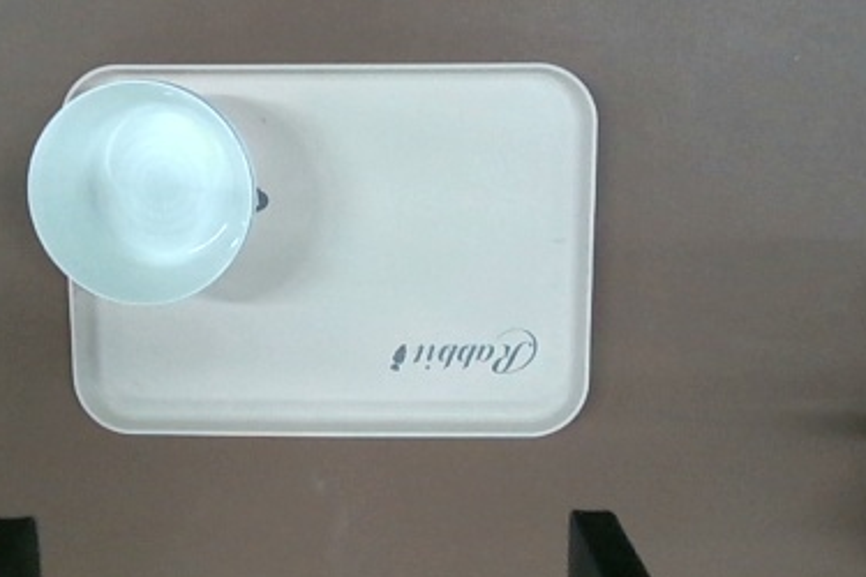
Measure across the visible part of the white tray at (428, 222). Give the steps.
True size ≈ 21.9 cm
Opposite edges: (332, 68), (332, 435)
Apparent size = 435 - 68 = 367 px
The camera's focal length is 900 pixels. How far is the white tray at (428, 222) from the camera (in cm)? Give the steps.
Depth = focal length * true size / apparent size = 900 * 21.9 / 367 = 53.7 cm
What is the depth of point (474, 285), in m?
0.53
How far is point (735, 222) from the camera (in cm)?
51.7
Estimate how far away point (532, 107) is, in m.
0.51
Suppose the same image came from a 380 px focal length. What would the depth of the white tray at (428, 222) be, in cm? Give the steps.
Depth = focal length * true size / apparent size = 380 * 21.9 / 367 = 22.7 cm
